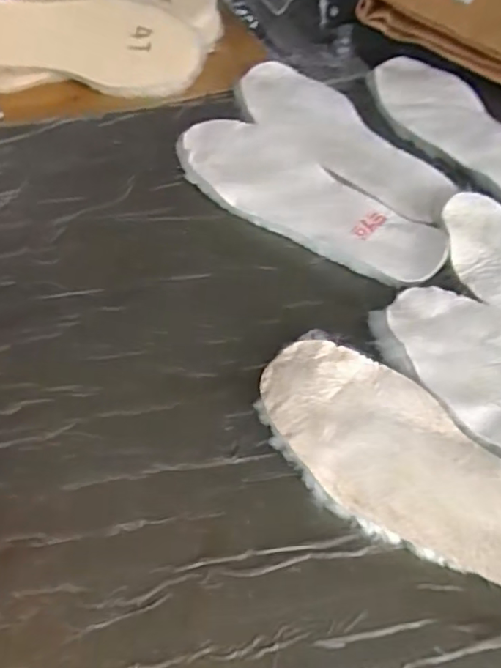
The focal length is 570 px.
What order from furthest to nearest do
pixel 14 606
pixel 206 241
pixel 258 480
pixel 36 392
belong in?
pixel 206 241, pixel 36 392, pixel 258 480, pixel 14 606

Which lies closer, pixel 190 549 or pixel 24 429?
pixel 190 549

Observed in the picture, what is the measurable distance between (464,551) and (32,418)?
265 mm

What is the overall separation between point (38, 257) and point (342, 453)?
284 mm

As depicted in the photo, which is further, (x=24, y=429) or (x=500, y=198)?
(x=500, y=198)

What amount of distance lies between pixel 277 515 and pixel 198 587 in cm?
5.7

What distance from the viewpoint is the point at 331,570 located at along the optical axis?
299 millimetres

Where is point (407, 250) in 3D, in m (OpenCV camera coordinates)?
(0.119, -0.062, 0.433)

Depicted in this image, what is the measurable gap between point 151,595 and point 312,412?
13.5cm

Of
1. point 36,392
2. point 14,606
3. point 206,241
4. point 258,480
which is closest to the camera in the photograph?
point 14,606

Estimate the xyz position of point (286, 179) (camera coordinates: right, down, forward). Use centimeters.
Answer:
(3.0, -12.8, 48.4)

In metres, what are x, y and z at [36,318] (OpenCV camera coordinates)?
(-0.154, -0.010, 0.417)

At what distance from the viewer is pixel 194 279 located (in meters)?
0.441

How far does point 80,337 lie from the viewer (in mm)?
406

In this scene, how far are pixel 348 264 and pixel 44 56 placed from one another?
1.331ft

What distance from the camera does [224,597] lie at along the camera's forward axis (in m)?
0.290

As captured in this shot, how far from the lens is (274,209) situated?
18.51 inches

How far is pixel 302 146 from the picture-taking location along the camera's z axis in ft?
1.701

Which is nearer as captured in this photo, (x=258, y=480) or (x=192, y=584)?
(x=192, y=584)

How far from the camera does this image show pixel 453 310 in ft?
1.285

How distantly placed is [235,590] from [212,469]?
0.070m

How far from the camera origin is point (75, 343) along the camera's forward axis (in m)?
0.403

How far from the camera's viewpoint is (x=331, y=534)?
31.1 centimetres
